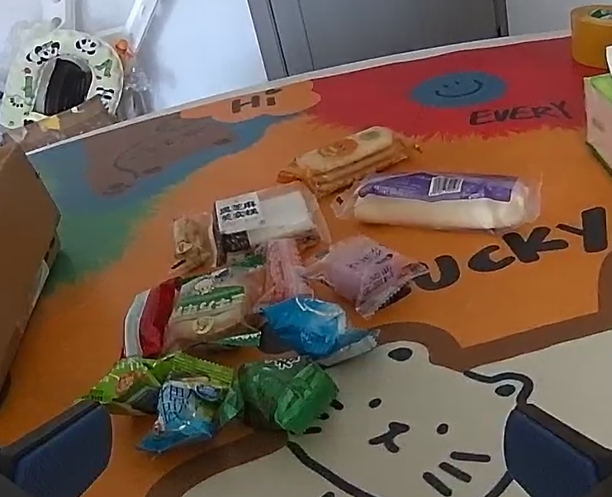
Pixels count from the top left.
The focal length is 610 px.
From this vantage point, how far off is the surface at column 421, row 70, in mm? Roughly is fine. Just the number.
637
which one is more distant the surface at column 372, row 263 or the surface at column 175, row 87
surface at column 175, row 87
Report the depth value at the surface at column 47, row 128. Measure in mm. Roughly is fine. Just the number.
1778
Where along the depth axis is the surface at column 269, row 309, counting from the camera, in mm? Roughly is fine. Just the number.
322
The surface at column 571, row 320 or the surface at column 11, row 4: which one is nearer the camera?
surface at column 571, row 320
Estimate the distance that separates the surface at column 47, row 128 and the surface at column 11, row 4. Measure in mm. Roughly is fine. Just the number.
527
